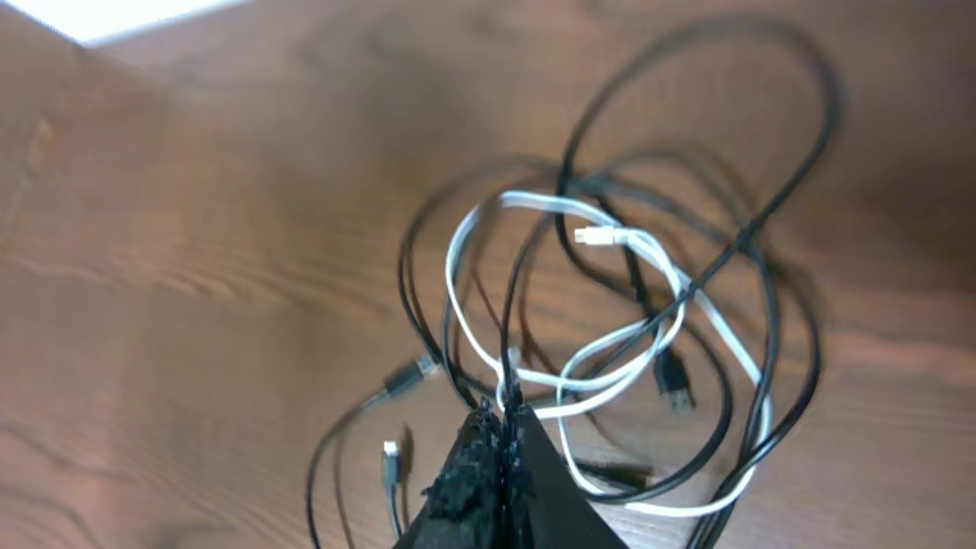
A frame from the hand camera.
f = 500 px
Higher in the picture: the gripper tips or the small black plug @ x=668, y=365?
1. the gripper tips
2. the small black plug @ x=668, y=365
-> 2
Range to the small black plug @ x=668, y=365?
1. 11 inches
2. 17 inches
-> 1
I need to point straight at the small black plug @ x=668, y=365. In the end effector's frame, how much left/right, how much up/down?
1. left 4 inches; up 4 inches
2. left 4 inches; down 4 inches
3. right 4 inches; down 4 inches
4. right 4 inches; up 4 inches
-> 3
